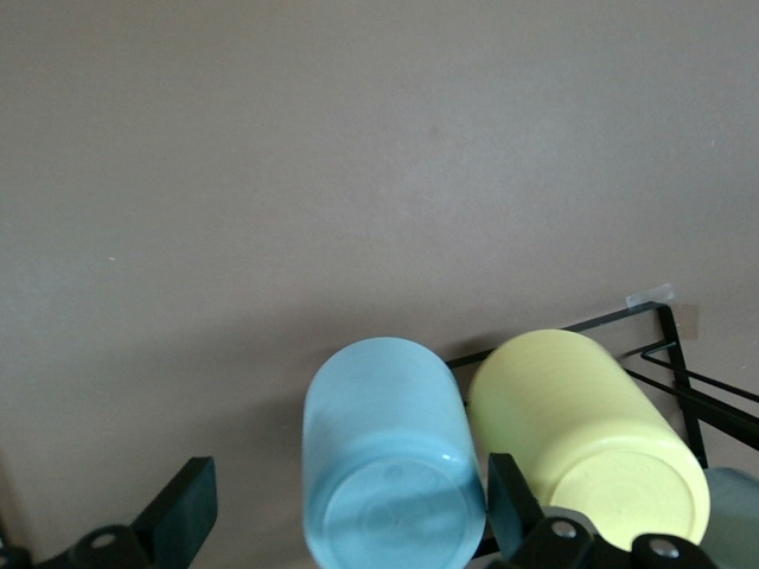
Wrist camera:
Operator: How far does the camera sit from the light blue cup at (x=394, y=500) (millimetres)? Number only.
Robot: 145
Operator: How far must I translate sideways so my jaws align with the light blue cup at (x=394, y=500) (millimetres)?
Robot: 14 right
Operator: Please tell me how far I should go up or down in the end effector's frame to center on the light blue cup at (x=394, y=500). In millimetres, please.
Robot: 3 down
